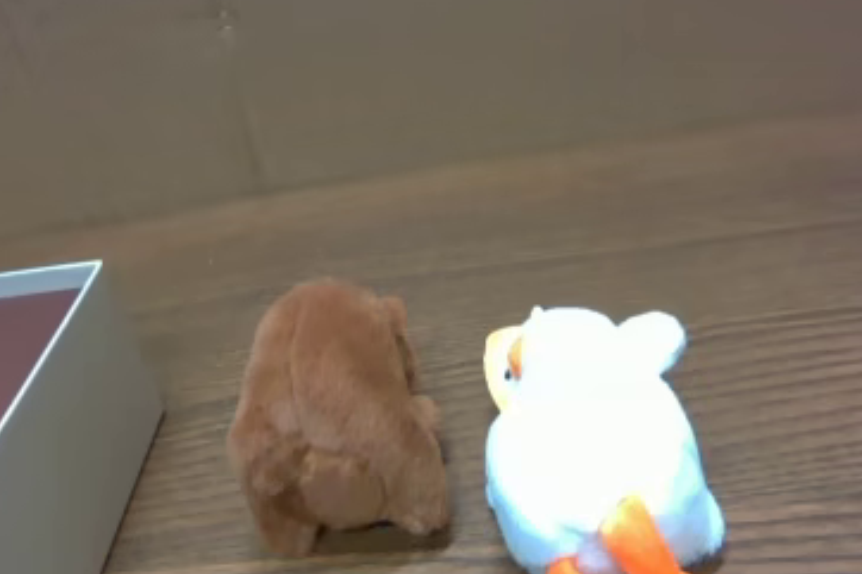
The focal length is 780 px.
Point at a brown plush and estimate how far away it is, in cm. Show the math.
Pixel: (334, 453)
Endpoints: (307, 285), (349, 527)
Size in pixels = sqrt((349 - 307)**2 + (527 - 285)**2) = 246 px
Real size ~ 9.5 cm
Depth = focal length * real size / size in pixels = 780 * 9.5 / 246 = 30.1 cm
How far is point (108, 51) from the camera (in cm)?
56.0
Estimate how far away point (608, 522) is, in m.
0.240
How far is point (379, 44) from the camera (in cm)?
55.6
